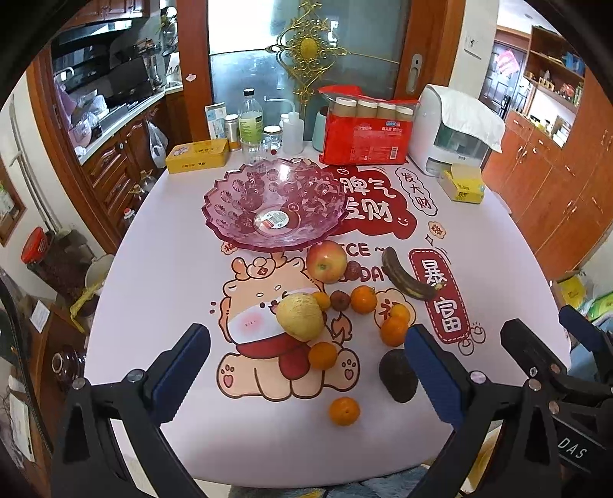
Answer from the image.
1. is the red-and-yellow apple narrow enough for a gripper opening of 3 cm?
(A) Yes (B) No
B
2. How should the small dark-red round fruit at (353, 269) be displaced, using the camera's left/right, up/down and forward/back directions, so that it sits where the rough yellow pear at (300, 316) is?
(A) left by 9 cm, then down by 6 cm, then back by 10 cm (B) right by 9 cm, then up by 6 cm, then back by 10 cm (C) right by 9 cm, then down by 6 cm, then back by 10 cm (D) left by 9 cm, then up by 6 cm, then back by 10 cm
A
